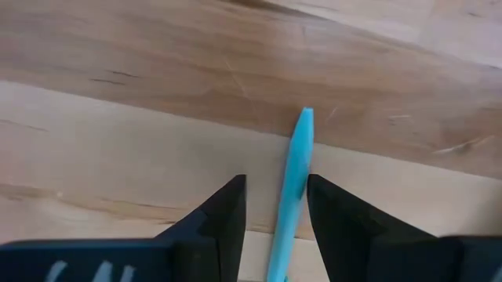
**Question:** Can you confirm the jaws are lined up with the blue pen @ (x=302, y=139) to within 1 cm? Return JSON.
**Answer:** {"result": false}

